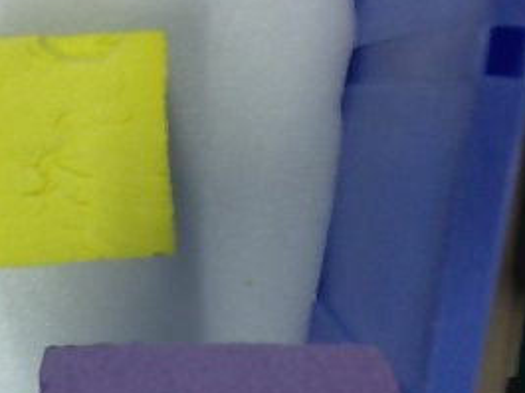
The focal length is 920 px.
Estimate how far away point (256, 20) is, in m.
0.29
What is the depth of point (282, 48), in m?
0.29
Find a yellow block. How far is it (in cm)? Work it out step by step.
Position in the image: (58, 177)
Edge pixels: (48, 37), (59, 263)
Apparent size = sqrt((59 - 48)**2 + (263 - 37)**2) = 226 px
Actual size ~ 5.9 cm
Distance = focal length * actual size / apparent size = 920 * 5.9 / 226 = 24.0 cm
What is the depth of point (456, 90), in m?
0.21
